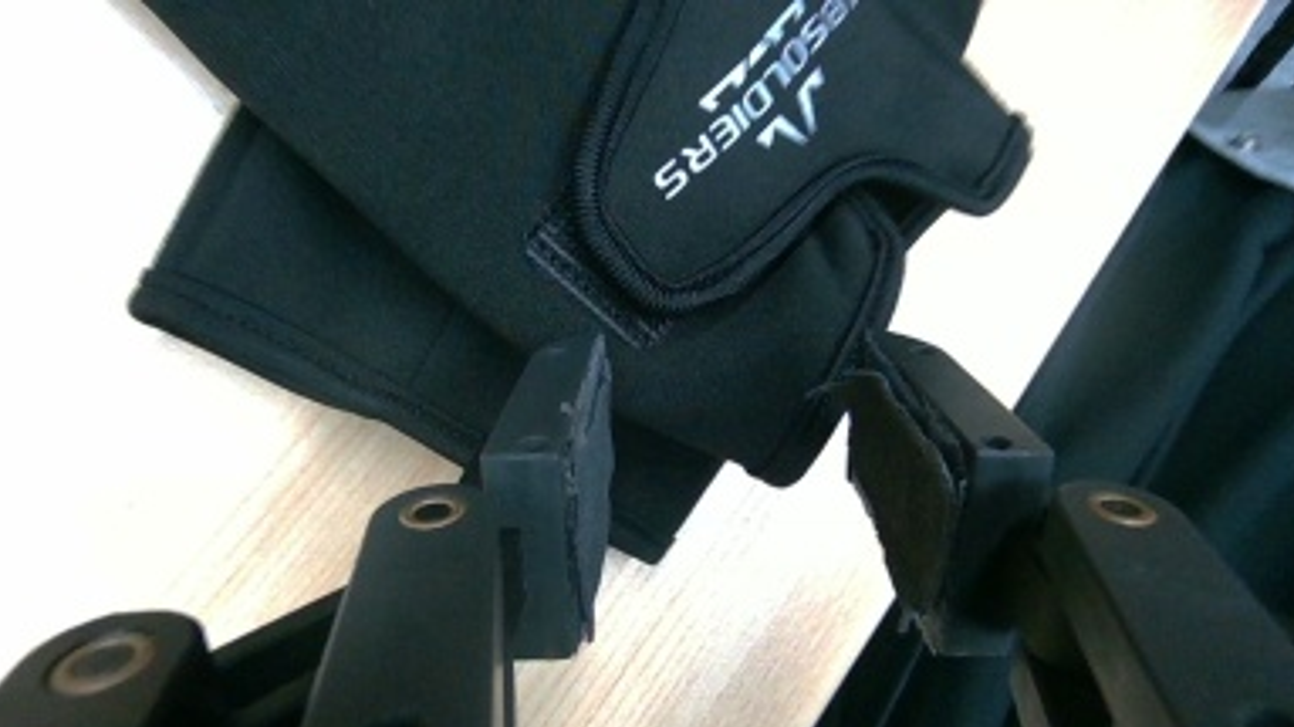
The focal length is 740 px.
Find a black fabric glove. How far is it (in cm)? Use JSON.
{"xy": [515, 177], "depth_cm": 10.6}
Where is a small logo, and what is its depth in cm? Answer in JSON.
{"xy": [778, 76], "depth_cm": 11.1}
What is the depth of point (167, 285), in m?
0.101
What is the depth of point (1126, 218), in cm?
18.0
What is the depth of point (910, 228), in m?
0.124
